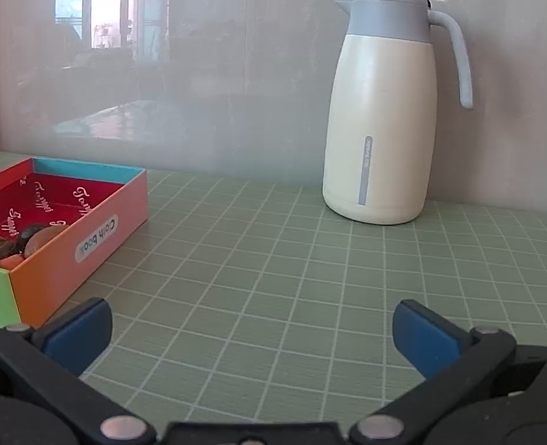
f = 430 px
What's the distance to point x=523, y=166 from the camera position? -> ~547 mm
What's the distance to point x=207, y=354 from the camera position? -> ~290 mm
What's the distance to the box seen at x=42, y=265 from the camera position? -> ~287 mm
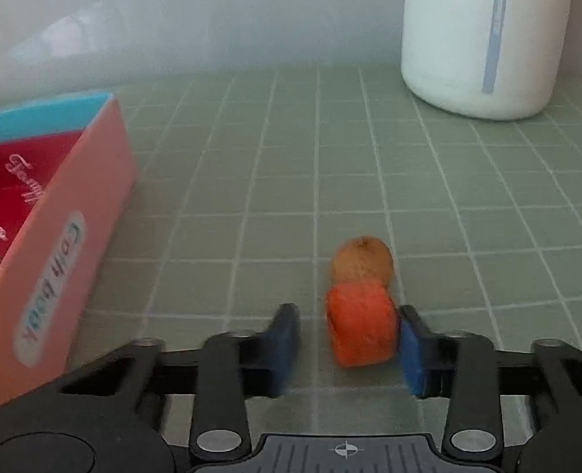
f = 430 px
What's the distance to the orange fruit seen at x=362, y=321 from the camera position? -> ~139 mm
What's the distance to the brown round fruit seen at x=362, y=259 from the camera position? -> ~166 mm
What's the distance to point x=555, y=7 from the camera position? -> ~229 mm
